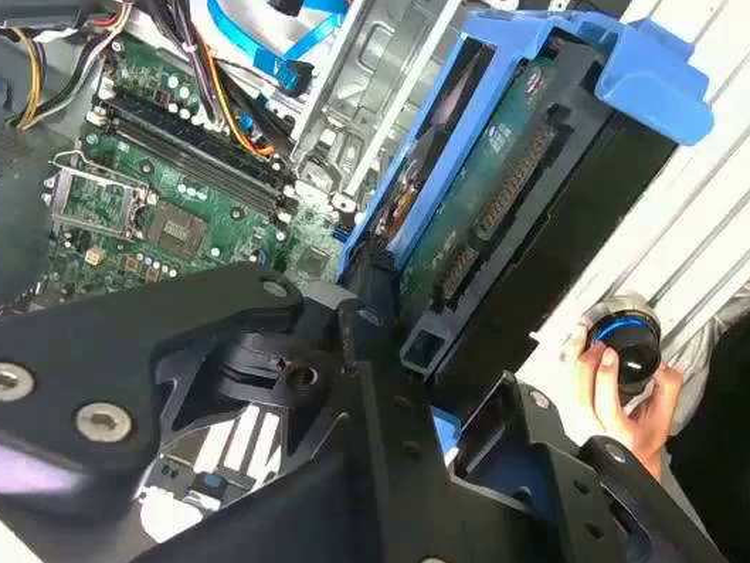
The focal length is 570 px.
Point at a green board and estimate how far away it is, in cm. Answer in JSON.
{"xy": [512, 141], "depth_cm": 11.2}
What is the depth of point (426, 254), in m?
0.14
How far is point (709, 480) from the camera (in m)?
0.66
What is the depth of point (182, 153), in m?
0.42
